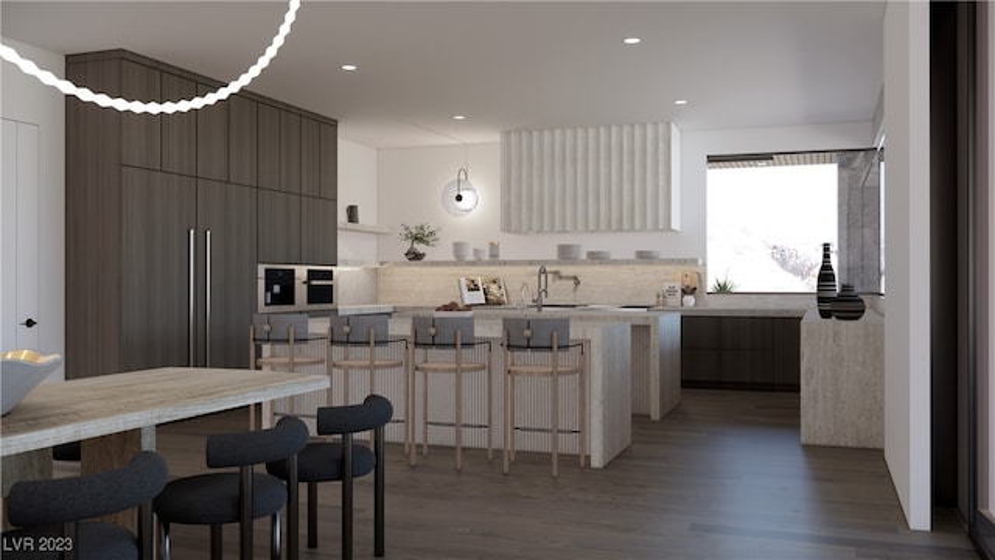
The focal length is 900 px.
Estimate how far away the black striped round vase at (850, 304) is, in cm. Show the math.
Edge pixels: (848, 283), (848, 320)
Real span ≈ 25.1 cm
Span in pixels = 320 − 283 = 37 px
Distance = focal length × real span / span in pixels = 900 × 25.1 / 37 = 610.5 cm
